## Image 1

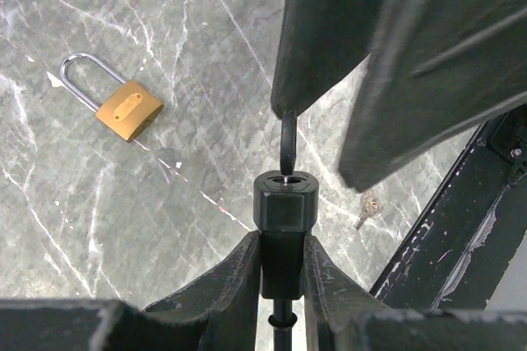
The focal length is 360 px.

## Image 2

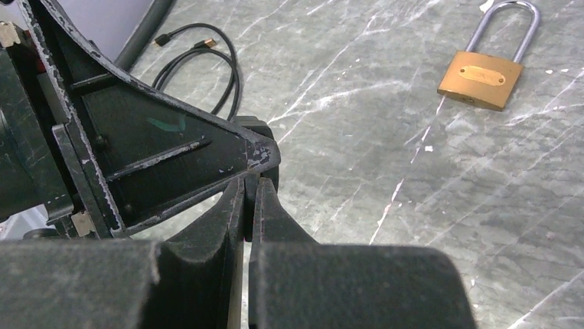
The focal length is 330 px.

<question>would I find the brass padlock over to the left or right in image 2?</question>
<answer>right</answer>
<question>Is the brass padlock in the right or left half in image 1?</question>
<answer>left</answer>
